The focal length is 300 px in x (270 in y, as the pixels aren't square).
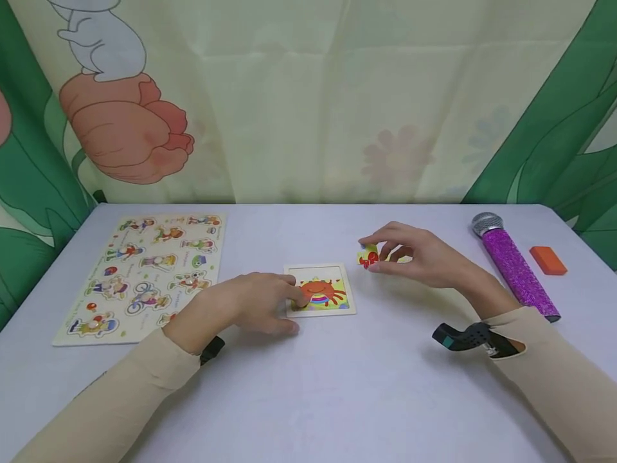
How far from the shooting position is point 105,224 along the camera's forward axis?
0.590 m

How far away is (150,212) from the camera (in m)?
0.629

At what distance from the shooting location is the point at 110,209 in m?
0.635

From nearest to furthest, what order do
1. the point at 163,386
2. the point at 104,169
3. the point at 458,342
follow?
the point at 163,386 → the point at 458,342 → the point at 104,169

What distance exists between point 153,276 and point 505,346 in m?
0.518

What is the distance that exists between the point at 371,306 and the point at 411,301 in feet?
0.217

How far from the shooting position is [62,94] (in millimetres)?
464

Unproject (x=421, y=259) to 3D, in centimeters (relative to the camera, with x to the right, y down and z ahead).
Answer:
(15.2, 4.1, 41.8)

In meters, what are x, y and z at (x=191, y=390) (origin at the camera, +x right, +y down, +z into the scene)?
(-0.153, 0.231, 0.385)

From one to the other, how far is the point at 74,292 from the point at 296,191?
1.521 ft

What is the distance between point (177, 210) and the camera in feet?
2.095

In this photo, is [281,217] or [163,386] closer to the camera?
[163,386]

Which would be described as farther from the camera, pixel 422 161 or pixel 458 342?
pixel 422 161

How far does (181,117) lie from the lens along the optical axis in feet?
1.798

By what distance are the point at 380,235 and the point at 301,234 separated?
0.185 metres

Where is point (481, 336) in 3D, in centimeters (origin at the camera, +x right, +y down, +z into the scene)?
(20.6, 13.8, 37.3)

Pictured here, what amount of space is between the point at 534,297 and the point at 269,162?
1.688 feet

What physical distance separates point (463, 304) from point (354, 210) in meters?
0.297

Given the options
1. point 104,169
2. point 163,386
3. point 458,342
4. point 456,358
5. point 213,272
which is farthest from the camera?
point 104,169

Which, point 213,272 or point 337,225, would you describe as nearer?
point 213,272

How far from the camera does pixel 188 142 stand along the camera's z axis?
587 millimetres

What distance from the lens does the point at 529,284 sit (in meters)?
0.495

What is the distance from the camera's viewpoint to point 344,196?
2.273 ft
